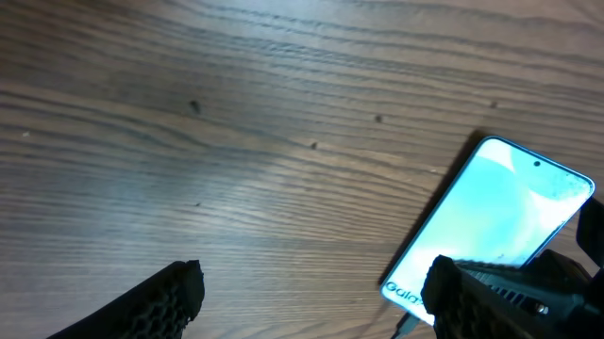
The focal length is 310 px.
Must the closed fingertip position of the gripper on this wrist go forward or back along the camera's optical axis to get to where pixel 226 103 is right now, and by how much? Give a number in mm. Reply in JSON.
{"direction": "forward", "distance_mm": 57}

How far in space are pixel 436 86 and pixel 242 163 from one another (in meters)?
0.13

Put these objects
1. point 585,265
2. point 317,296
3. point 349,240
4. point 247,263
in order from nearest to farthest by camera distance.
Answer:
point 247,263, point 349,240, point 317,296, point 585,265

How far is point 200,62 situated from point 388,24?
0.10 meters

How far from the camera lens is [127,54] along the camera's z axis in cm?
13.0

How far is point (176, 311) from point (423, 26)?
0.17 meters

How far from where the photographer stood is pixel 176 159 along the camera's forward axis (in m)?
0.16

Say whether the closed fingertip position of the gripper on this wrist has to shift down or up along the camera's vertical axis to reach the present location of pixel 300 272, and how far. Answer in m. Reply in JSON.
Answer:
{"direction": "down", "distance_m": 0.043}

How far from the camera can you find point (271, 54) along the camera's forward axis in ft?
0.49

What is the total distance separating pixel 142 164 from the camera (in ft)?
0.51

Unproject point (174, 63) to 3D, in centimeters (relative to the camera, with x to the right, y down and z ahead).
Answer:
(-5.8, -4.8, 13.7)

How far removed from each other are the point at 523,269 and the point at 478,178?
8.4cm

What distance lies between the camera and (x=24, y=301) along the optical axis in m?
0.17

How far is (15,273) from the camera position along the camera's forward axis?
6.39 inches

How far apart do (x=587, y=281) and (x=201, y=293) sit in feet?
0.93

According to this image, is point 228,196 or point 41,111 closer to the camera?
point 41,111

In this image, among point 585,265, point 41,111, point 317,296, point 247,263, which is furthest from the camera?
point 585,265

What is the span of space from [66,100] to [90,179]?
0.04 m

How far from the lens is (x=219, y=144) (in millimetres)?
162

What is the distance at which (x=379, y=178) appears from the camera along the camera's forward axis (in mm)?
209

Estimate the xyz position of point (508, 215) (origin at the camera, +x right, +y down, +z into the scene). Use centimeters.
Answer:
(15.0, 3.3, 22.1)

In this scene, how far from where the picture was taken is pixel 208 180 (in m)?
0.17

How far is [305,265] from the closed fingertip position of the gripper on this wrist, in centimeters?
13.7

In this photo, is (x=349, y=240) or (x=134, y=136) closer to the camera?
(x=134, y=136)

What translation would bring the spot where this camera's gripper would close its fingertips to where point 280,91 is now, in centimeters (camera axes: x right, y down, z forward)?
(-1.0, -7.4, 6.3)

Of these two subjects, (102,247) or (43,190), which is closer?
(43,190)

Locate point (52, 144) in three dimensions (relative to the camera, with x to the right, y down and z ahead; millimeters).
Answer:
(-114, -12, 138)
